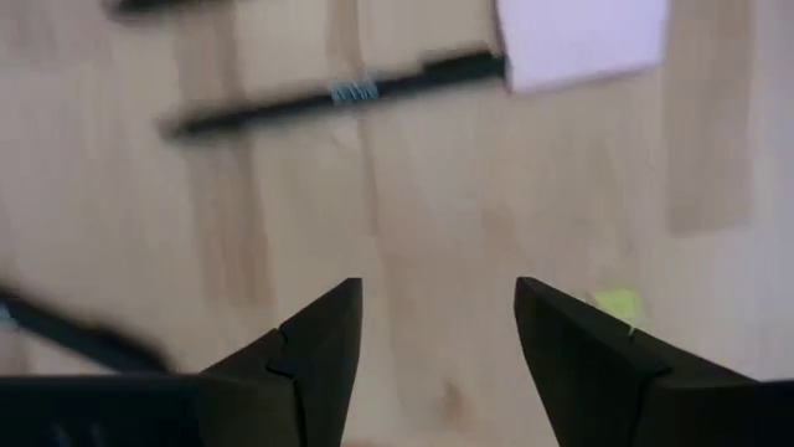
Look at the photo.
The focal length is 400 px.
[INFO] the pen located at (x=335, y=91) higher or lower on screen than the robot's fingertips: Higher.
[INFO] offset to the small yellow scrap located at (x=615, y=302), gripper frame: 95 millimeters to the right, then 47 millimeters down, then 73 millimeters forward.
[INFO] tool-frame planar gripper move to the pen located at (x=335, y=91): 35 millimeters to the left, then 50 millimeters up.
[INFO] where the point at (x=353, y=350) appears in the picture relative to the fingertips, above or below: Below.
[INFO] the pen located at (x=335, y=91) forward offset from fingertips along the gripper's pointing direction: 70 millimeters.
